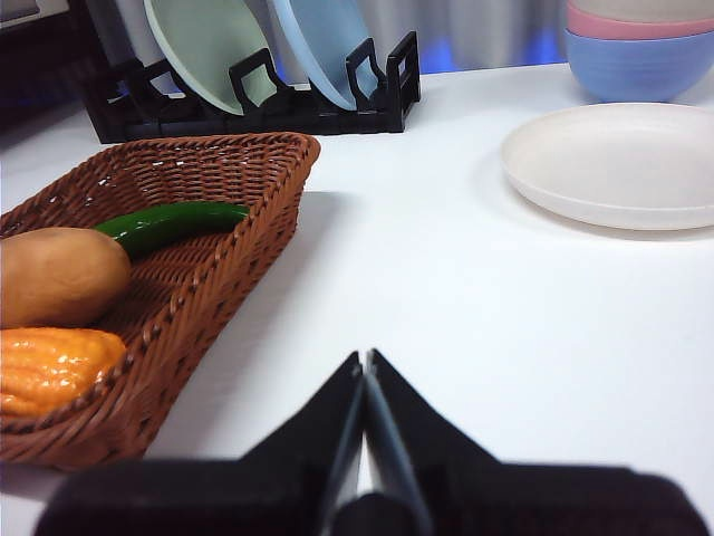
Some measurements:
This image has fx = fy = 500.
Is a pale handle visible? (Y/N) N
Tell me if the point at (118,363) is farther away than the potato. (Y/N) N
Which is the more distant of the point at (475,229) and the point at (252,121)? the point at (252,121)
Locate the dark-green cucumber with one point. (169,223)
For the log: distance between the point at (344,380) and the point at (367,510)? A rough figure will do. 3 cm
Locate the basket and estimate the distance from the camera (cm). (240,195), 42 cm
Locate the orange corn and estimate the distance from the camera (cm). (50,370), 23 cm
